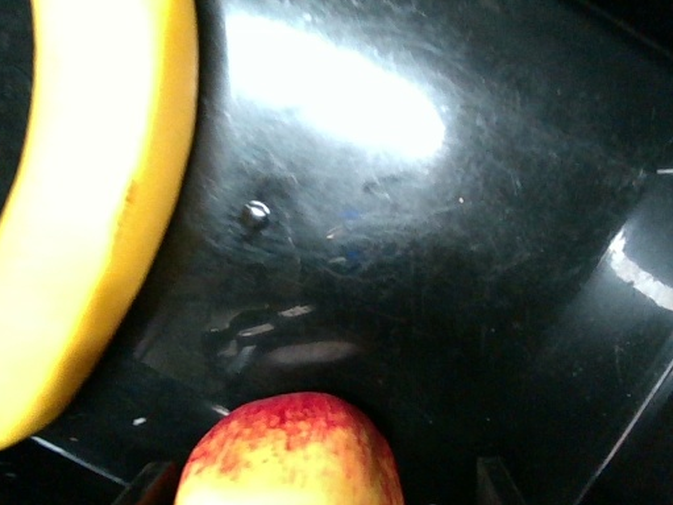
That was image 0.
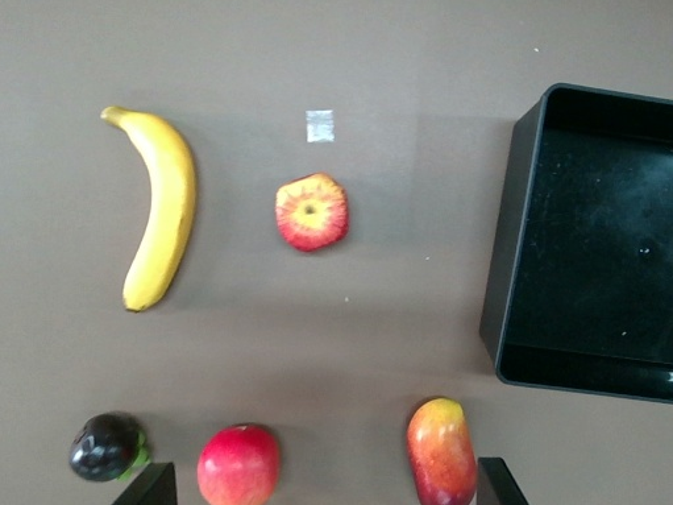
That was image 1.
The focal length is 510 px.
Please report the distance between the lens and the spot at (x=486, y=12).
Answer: 0.48 metres
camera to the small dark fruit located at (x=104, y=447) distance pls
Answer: 0.48 metres
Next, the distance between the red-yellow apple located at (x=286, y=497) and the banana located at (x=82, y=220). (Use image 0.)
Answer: 0.09 metres
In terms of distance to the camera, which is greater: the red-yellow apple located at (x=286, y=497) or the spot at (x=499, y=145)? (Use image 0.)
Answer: the spot at (x=499, y=145)
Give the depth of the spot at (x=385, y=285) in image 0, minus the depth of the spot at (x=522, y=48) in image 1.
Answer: -0.31 metres
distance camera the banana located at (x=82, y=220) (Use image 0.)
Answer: 0.14 metres
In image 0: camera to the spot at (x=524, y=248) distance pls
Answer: 0.17 metres
